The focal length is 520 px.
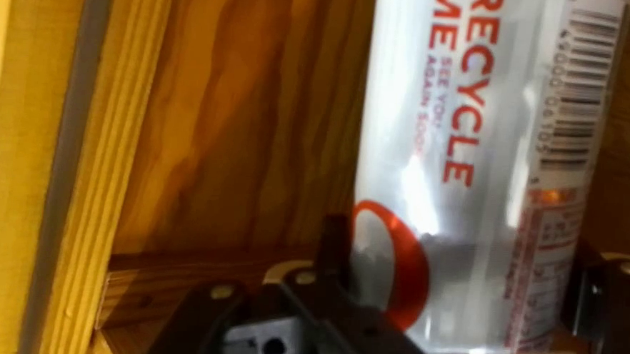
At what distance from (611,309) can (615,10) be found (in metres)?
0.06

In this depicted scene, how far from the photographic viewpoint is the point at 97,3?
239 millimetres

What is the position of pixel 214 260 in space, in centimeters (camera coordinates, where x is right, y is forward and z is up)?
(-6.7, 35.2, -5.6)

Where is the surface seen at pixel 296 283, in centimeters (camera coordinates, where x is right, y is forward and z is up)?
(-0.4, 12.1, -2.5)

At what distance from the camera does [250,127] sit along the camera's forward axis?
13.48 inches

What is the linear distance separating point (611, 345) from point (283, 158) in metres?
0.30

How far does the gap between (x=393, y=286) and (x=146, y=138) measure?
0.677 ft

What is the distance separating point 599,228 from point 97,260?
0.48 m

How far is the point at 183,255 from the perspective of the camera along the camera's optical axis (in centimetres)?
34.2

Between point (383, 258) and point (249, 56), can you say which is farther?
point (249, 56)

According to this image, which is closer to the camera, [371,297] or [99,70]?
[371,297]

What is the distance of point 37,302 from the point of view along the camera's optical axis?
28.4 centimetres

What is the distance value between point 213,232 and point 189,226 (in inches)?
0.79

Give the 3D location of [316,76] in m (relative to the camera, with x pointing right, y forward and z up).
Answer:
(0.001, 0.361, 0.069)

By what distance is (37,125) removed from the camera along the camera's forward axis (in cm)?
24.0

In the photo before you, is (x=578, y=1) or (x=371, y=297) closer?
(x=578, y=1)

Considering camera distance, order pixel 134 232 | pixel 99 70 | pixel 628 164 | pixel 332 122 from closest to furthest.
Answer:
1. pixel 99 70
2. pixel 134 232
3. pixel 332 122
4. pixel 628 164

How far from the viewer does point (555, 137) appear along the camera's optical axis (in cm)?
11.2

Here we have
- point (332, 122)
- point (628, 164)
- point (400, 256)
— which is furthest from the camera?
point (628, 164)

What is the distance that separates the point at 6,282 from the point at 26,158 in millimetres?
68

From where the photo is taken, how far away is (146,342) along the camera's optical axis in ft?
1.03

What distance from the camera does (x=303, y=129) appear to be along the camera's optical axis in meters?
0.37

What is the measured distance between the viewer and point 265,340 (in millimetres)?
116
